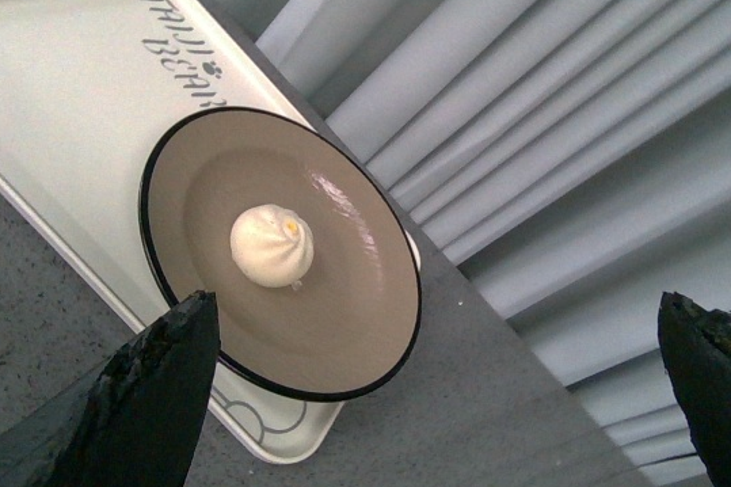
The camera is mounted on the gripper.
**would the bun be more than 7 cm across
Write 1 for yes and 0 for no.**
0

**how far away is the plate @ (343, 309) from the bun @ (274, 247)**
Close to 7.6 cm.

